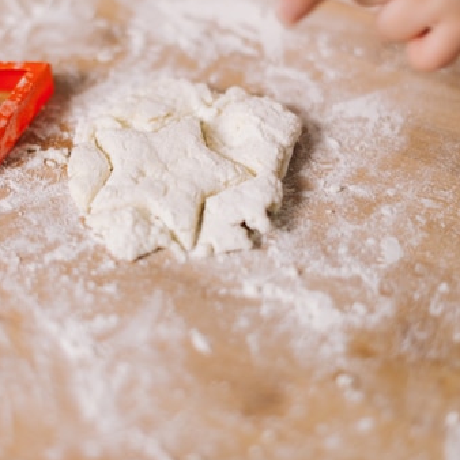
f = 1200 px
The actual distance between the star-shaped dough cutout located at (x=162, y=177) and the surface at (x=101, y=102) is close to 6.3 cm.
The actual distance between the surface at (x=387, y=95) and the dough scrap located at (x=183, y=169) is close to 10.9 cm.
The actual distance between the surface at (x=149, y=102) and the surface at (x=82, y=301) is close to 10.2 cm.
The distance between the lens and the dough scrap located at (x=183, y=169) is 47.9 cm.
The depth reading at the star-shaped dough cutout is 47.8 cm.
